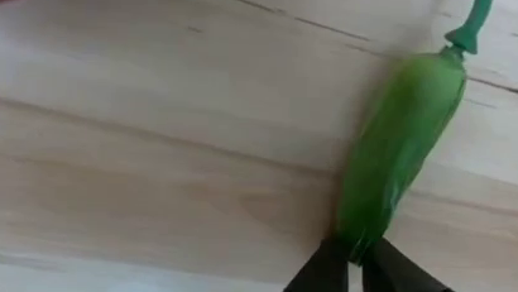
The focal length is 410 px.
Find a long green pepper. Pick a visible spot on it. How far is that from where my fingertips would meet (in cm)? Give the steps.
Where the fingertips would meet: pixel (356, 255), depth ~ 10.9 cm
Long green pepper: pixel (420, 99), depth ~ 8.6 cm
Ahead = object depth - fingertip depth = 8.6 - 10.9 = -2.3 cm
Right of the fingertips ~ 1.1 cm
Down from the fingertips ~ -3.7 cm
Total distance = sqrt(ahead**2 + right**2 + down**2) = sqrt((-2.3)**2 + 1.1**2 + (-3.7)**2) = 4.5 cm
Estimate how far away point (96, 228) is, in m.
0.094
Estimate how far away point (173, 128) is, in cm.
8.7
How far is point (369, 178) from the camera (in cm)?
9.4
